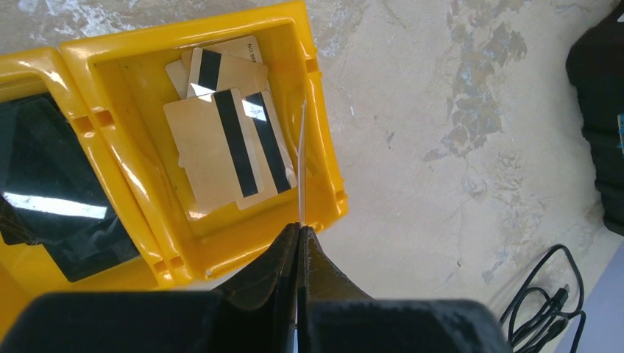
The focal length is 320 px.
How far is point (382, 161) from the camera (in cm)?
32.4
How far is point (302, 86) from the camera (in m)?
0.192
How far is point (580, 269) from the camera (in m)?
0.585
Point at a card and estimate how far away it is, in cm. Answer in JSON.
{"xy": [209, 125], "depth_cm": 23.1}
